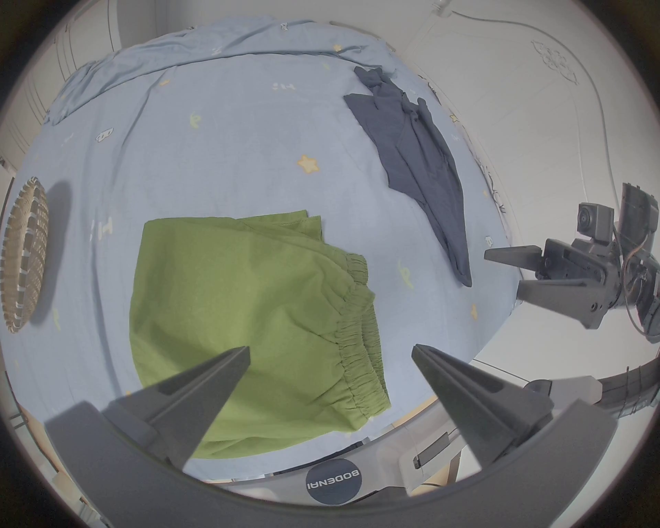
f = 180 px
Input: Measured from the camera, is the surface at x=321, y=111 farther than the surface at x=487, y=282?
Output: no
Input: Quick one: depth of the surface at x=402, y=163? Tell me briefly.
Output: It's roughly 32.2 cm from the lens.
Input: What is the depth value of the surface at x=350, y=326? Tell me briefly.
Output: It's about 19.0 cm away.
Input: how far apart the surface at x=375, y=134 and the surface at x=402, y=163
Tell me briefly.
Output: It comes to 8.9 cm.
